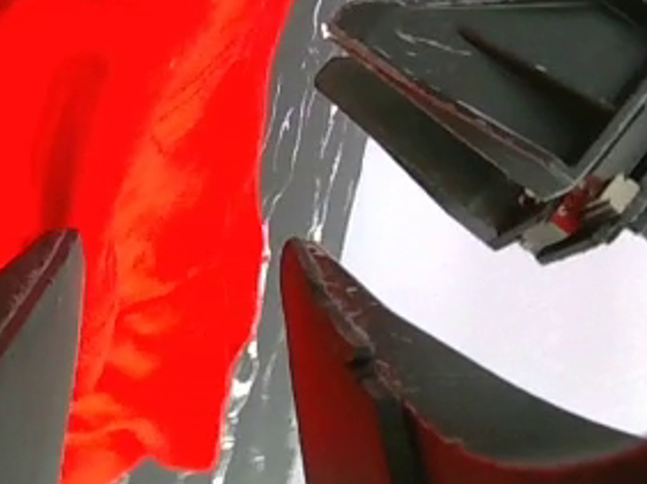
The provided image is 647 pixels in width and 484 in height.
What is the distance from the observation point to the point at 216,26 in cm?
23.4

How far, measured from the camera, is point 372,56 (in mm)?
251

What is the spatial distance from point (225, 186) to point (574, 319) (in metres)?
0.301

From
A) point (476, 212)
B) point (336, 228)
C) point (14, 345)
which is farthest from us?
point (336, 228)

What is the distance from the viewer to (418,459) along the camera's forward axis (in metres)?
0.072

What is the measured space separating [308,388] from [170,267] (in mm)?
166

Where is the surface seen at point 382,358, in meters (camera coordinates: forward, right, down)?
(0.098, 0.006, 0.012)

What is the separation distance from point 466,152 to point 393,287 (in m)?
0.281

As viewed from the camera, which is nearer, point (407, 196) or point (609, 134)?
point (609, 134)

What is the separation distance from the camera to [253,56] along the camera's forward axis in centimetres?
31.4

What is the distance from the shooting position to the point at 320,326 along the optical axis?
11.9 cm

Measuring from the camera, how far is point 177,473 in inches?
15.29

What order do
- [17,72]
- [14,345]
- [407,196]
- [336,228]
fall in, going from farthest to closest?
[407,196]
[336,228]
[17,72]
[14,345]

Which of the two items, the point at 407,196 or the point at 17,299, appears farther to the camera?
the point at 407,196

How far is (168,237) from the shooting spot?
0.943 ft

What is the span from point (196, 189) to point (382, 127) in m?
0.066

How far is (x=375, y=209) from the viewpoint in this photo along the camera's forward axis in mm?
551

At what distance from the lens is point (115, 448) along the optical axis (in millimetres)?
284

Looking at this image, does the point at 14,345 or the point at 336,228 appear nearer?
the point at 14,345

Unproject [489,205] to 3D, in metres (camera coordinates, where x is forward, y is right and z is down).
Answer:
(0.300, 0.053, -0.012)

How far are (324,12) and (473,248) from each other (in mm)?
220

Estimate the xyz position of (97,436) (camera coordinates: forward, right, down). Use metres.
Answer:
(0.270, -0.068, 0.059)

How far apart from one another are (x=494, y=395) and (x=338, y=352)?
21 mm
